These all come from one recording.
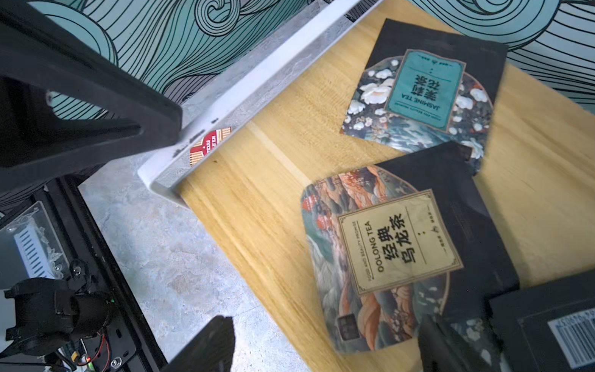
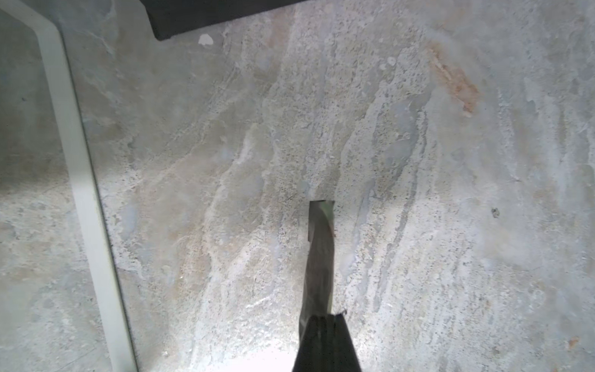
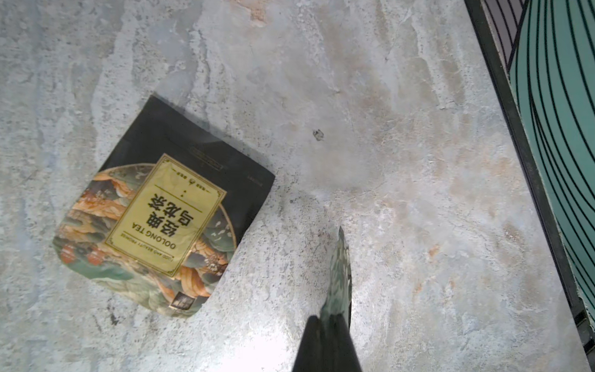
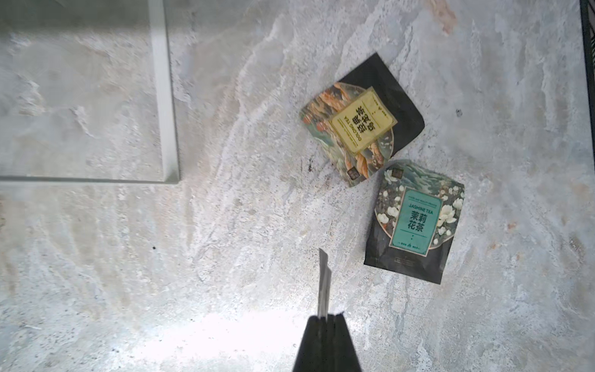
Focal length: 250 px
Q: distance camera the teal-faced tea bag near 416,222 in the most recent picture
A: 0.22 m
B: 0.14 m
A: A
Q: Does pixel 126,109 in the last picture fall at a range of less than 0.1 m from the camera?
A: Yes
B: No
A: B
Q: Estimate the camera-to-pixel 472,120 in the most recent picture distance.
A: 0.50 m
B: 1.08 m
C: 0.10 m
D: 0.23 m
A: D
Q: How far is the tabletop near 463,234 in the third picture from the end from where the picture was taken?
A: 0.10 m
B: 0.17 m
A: B
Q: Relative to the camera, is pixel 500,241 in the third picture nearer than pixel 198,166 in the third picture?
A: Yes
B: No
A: B
